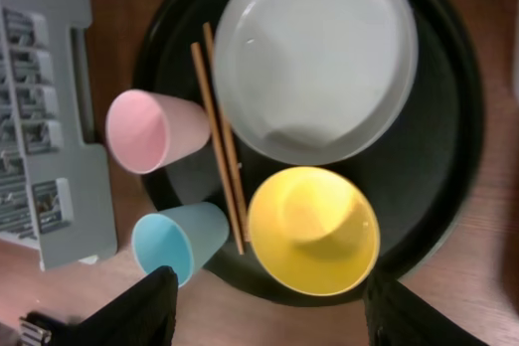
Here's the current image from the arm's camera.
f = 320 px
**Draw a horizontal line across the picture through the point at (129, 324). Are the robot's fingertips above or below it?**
above

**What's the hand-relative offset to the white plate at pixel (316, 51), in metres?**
right: 0.043 m, up: 0.044 m and forward: 0.245 m

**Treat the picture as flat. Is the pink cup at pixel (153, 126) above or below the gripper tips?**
above

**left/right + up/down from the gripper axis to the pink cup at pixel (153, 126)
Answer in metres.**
left: 0.121 m and down: 0.030 m

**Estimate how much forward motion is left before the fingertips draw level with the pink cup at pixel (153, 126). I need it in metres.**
around 0.249 m

